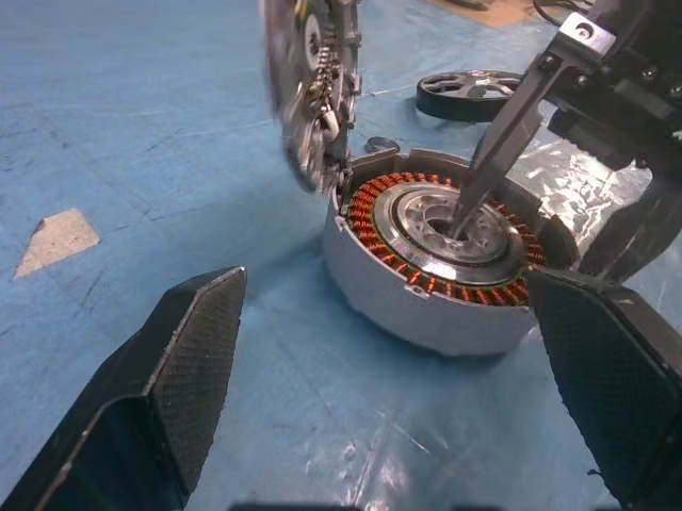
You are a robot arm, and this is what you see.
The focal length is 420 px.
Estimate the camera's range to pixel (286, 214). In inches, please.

about 7.3 inches

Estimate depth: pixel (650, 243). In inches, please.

about 5.5 inches

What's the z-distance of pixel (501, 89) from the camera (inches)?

about 10.9 inches

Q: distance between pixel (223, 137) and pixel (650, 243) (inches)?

about 7.7 inches

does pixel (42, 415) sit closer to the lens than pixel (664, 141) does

yes

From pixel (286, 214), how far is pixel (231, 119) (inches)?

about 3.4 inches

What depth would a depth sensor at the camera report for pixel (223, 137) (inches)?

about 8.8 inches

